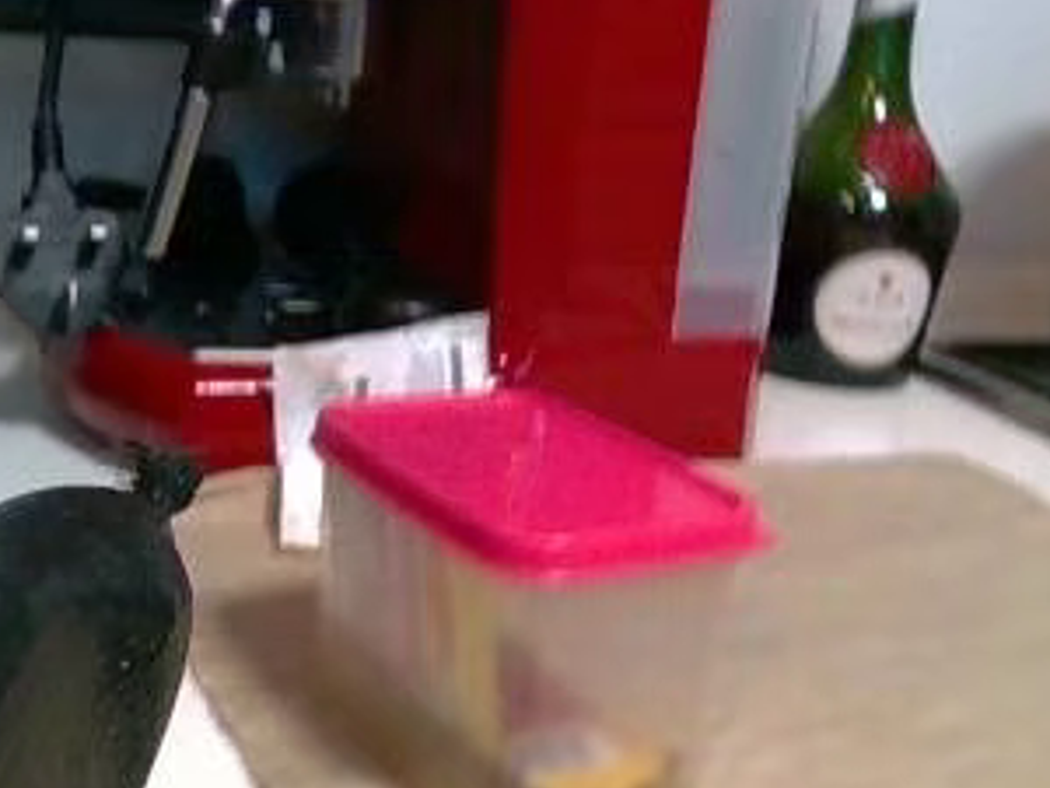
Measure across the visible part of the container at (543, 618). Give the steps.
True size ≈ 8.4 cm
Edges: (327, 627), (722, 611)
Size in the image = √((722 − 327)² + (627 − 611)²) = 395 px
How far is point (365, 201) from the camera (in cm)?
57.7
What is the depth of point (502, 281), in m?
0.479
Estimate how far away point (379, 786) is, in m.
0.285
